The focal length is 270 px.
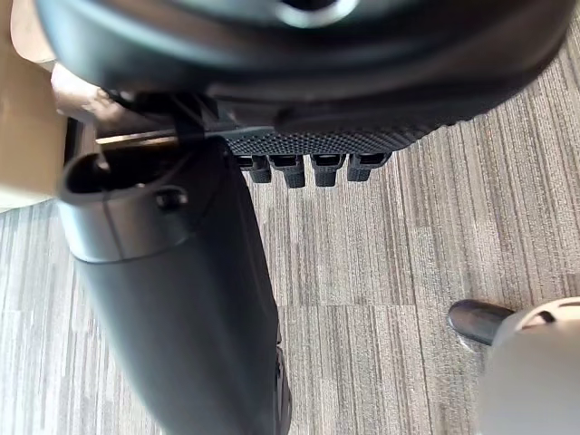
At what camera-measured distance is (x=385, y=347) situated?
1.849 feet

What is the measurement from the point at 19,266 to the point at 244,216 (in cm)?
156.7

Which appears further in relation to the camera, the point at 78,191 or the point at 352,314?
the point at 352,314

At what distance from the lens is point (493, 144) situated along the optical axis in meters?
0.552

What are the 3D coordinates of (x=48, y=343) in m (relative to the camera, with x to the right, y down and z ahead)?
(-0.875, 0.434, 0.959)

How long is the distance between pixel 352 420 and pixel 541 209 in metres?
0.550

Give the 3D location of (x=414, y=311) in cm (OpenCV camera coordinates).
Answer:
(24.1, 18.2, 55.4)

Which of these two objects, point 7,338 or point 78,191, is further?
point 7,338

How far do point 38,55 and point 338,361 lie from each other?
3.642 feet

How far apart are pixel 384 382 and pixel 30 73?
1418 millimetres

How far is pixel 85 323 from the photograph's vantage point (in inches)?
35.62

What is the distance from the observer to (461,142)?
0.574m

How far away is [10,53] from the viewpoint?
2.809 ft

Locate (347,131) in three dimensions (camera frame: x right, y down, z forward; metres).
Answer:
(0.012, -0.021, 0.065)

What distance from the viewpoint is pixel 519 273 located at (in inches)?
19.62

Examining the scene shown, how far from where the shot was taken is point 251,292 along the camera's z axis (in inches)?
2.59

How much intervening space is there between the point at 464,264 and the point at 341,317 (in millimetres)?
272

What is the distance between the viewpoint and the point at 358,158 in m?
0.118

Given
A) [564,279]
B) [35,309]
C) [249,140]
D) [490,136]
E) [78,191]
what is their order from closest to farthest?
[78,191], [249,140], [564,279], [490,136], [35,309]

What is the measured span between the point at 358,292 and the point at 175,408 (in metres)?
0.578

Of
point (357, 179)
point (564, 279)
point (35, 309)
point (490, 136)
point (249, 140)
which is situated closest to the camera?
point (249, 140)

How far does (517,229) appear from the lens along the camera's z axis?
51.2 centimetres

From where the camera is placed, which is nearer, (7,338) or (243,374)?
(243,374)
